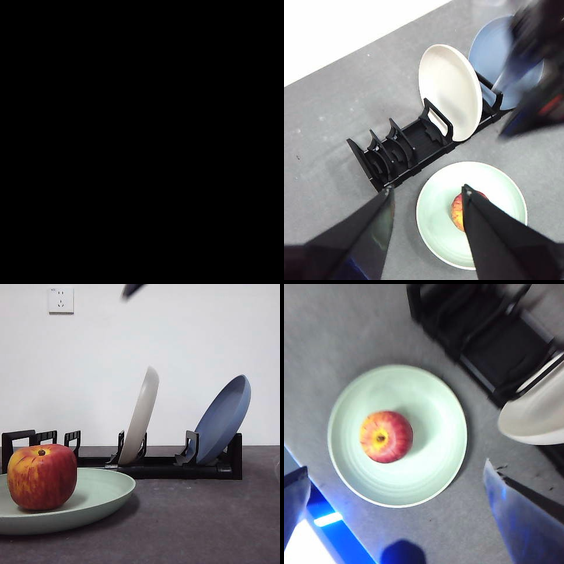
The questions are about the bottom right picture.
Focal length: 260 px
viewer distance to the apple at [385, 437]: 333mm
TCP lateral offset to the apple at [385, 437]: left by 16mm
